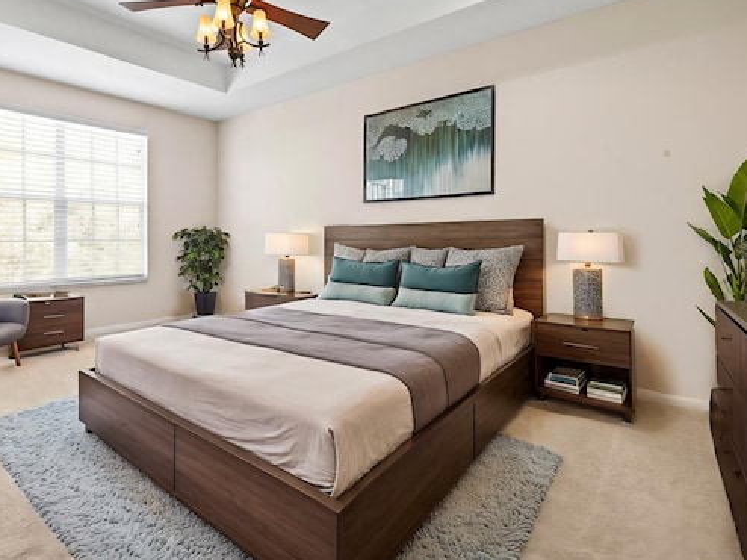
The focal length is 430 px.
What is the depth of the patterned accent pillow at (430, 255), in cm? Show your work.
Edge pixels: (410, 254), (446, 257)
Actual size ≈ 31.0 cm
Size in the image = √((446 − 410)² + (257 − 254)²) = 36 px
Distance = focal length × actual size ÷ size in the image = 430 × 31.0 ÷ 36 = 370.3 cm
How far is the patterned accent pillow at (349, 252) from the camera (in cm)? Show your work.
Edge pixels: (333, 249), (364, 254)
Actual size ≈ 31.8 cm
Size in the image = √((364 − 333)² + (254 − 249)²) = 31 px
Distance = focal length × actual size ÷ size in the image = 430 × 31.8 ÷ 31 = 441.1 cm
